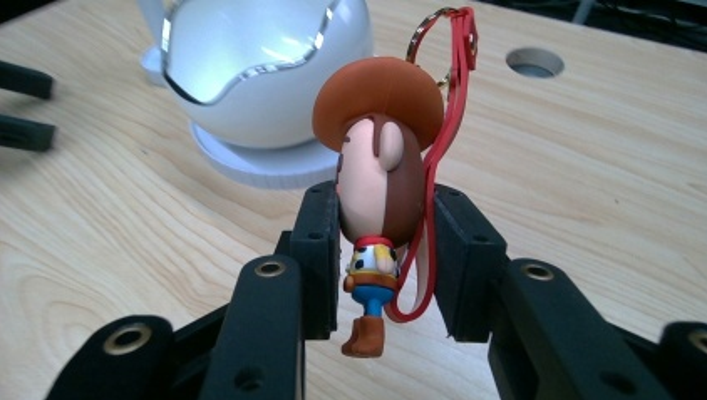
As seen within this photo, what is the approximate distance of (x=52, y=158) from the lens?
0.931ft

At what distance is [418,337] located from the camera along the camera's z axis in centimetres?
18.5

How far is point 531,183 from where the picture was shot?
9.53 inches

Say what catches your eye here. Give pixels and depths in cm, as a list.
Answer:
- cowboy keychain (377, 168): 8.9 cm

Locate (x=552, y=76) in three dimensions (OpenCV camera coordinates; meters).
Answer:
(0.187, -0.117, 0.341)

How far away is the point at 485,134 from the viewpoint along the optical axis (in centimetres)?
27.2

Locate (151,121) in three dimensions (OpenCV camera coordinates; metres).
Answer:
(-0.170, -0.066, 0.305)

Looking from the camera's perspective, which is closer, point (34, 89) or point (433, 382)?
point (433, 382)

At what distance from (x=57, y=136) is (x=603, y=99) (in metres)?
0.448

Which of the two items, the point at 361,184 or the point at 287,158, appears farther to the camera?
the point at 287,158

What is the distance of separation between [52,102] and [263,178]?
0.244 meters

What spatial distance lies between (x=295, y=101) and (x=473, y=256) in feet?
0.492

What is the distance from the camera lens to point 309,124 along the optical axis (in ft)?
0.703

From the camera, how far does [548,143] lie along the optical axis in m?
0.264

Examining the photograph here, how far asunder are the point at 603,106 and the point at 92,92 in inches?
17.49

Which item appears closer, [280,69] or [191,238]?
[280,69]

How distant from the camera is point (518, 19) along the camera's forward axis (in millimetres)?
376

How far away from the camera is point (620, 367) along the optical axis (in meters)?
0.047
